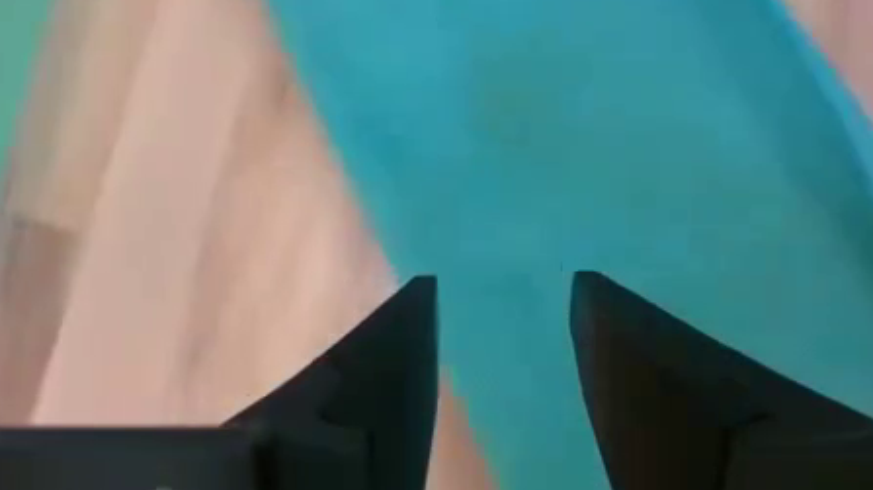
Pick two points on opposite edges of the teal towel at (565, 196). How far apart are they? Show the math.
Real size: about 14.0 cm
Edges: (401, 276), (830, 69)
Apparent size = sqrt((830 - 401)^2 + (276 - 69)^2) = 476 px
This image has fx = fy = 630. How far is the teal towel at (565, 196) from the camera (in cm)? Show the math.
Depth = focal length * real size / apparent size = 630 * 14.0 / 476 = 18.5 cm
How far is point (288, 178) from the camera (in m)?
0.208
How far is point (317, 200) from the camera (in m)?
0.205
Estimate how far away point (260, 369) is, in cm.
19.9
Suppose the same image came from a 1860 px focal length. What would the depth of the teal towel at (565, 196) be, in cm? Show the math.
Depth = focal length * real size / apparent size = 1860 * 14.0 / 476 = 54.7 cm
